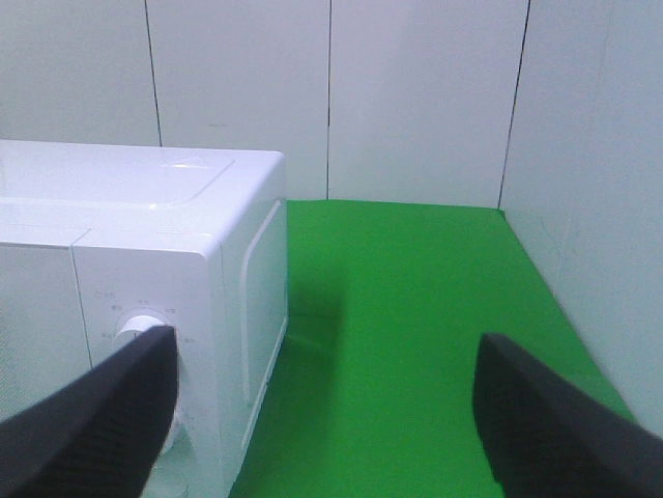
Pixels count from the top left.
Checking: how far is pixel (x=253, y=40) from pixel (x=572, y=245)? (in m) Estimated: 0.582 meters.
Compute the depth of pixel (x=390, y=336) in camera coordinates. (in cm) Around 62.0 centimeters.
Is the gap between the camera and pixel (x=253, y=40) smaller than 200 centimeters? Yes.
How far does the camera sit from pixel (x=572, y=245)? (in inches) Estimated at 25.7 inches.
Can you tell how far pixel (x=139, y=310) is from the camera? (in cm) It's 36.0 centimeters away.
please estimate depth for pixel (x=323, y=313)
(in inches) Around 26.2 inches.
